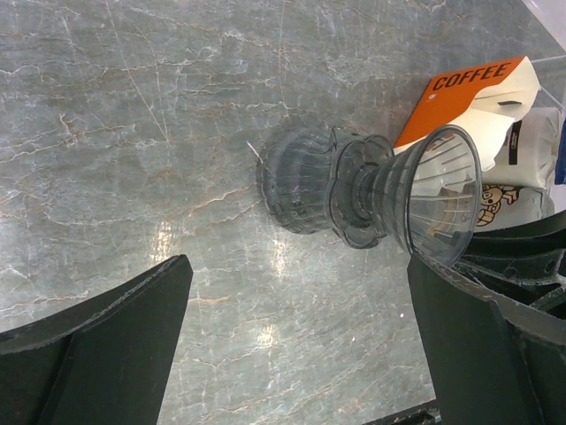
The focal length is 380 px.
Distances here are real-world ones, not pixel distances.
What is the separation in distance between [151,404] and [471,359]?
0.090m

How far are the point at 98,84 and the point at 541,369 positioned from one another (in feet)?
1.030

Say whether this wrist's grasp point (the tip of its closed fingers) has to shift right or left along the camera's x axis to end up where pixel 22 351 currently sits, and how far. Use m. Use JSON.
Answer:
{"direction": "left", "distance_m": 0.048}

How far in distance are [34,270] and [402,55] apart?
0.456m

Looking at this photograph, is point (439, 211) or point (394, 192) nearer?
point (394, 192)

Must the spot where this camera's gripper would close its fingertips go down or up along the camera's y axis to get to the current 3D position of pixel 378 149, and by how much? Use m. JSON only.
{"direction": "up", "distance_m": 0.072}

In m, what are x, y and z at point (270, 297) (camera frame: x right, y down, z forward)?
(-0.013, 0.089, 0.401)

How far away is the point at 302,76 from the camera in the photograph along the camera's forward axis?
0.394 meters

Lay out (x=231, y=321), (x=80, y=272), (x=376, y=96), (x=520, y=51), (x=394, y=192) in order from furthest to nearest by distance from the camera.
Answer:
(x=520, y=51) → (x=376, y=96) → (x=231, y=321) → (x=80, y=272) → (x=394, y=192)

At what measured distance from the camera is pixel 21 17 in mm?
259

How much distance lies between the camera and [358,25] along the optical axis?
431 mm

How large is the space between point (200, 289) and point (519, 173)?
43.6cm

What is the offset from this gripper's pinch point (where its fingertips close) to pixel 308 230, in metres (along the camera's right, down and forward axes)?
(0.019, -0.001, 0.231)

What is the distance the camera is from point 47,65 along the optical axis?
0.886 feet

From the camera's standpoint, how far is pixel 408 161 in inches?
9.55

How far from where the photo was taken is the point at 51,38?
0.885 ft

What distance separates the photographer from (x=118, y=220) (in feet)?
1.009

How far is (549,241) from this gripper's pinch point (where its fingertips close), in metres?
0.194

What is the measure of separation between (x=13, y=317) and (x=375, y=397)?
0.443m

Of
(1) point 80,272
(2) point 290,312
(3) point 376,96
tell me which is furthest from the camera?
(3) point 376,96

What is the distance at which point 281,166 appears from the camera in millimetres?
360

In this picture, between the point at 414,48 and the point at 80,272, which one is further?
the point at 414,48

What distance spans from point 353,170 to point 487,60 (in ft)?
1.511

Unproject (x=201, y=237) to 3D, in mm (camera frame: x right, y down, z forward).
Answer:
(-73, 23, 349)

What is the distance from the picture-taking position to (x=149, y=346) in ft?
0.363

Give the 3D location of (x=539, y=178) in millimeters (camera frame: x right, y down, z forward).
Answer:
(340, -45, 484)

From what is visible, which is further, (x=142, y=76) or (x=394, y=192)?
(x=142, y=76)
